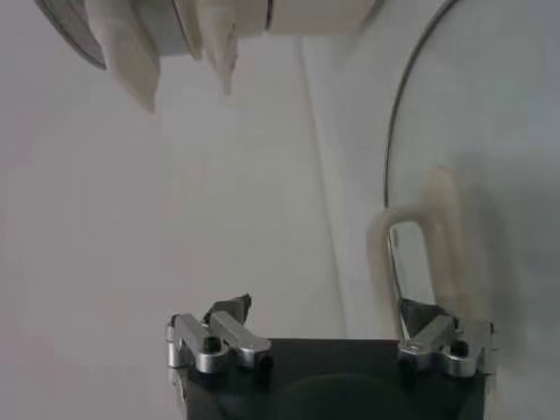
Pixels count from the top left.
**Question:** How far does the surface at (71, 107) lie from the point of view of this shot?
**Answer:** 56.8 cm

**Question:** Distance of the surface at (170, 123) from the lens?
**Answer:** 57.7 cm

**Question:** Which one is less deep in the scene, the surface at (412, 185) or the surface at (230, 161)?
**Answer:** The surface at (412, 185)

